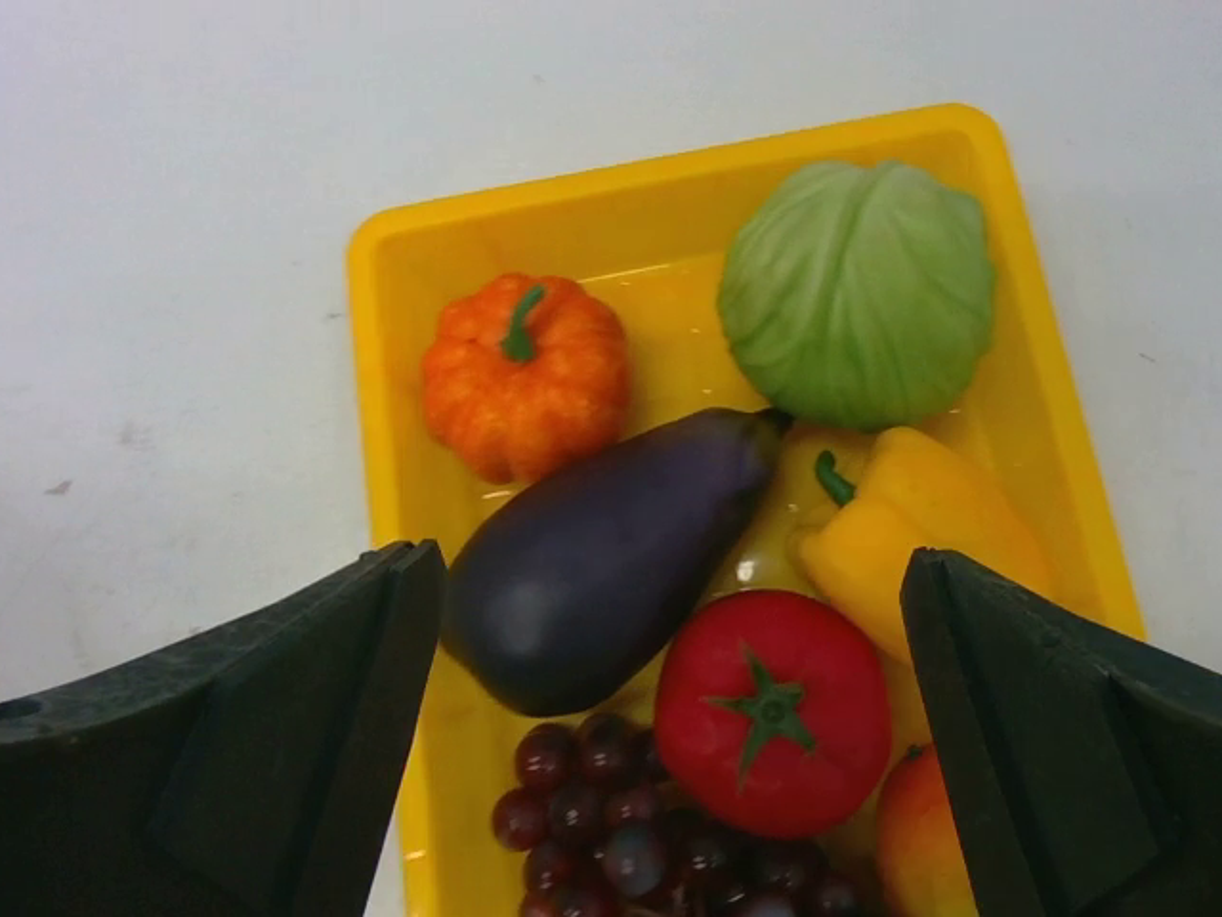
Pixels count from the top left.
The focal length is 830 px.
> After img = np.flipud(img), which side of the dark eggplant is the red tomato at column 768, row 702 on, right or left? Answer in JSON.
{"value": "right"}
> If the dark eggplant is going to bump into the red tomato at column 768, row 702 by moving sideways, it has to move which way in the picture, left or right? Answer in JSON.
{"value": "right"}
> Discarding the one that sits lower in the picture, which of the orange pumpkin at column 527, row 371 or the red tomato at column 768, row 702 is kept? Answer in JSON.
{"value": "the orange pumpkin"}
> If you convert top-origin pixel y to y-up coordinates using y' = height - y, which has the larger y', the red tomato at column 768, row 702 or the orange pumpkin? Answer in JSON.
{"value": "the orange pumpkin"}
